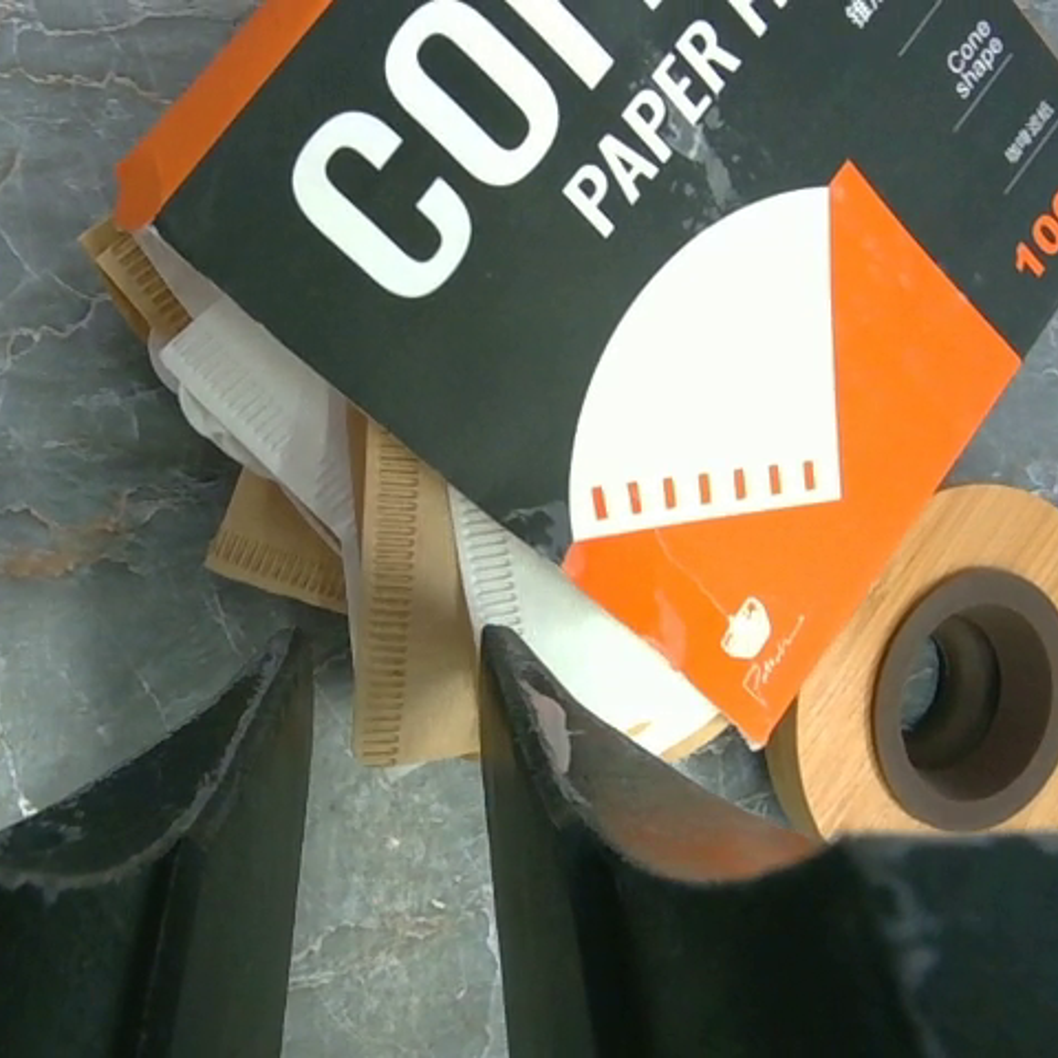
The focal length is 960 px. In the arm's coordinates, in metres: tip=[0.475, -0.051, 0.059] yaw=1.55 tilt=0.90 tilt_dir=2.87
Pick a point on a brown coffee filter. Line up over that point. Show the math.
Brown coffee filter: pixel (990, 589)
Spot straight below the gripper: (392, 651)
Gap right in the picture: about 0.147 m
Gap up in the picture: about 0.003 m
Picture right, in the arm's axes = (cos(yaw), sin(yaw)) = (cos(1.55), sin(1.55)) = (0.021, 1.000)
Picture up, in the arm's axes = (-sin(yaw), cos(yaw)) = (-1.000, 0.021)
Move = gap right * picture right + gap up * picture up = 0.147 * (0.021, 1.000) + 0.003 * (-1.000, 0.021) = (0.000, 0.147) m
New position = tip + move = (0.475, -0.051) + (0.000, 0.147) = (0.475, 0.096) m
Length of the move = sqrt(0.000^2 + 0.147^2) = 0.147 m
Lined up before the move (within 0.02 m)? 0.147 >= 0.02, so no
